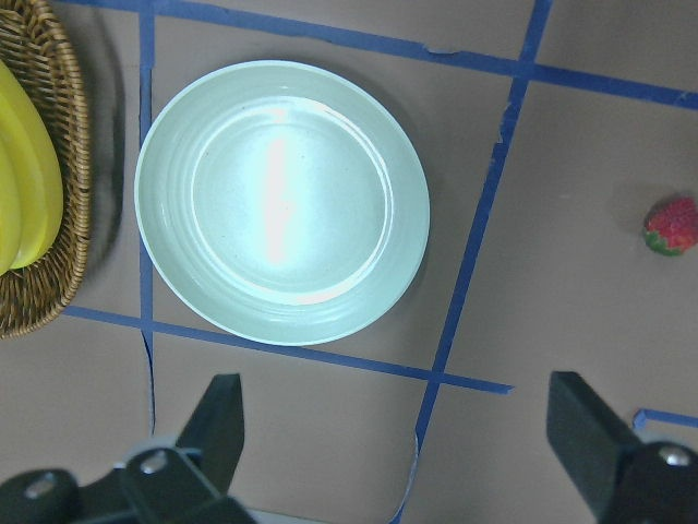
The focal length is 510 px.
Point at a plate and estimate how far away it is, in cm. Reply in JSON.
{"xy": [281, 197], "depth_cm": 35.6}
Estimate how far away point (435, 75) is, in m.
0.321
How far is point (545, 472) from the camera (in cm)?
44.8
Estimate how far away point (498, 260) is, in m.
0.369
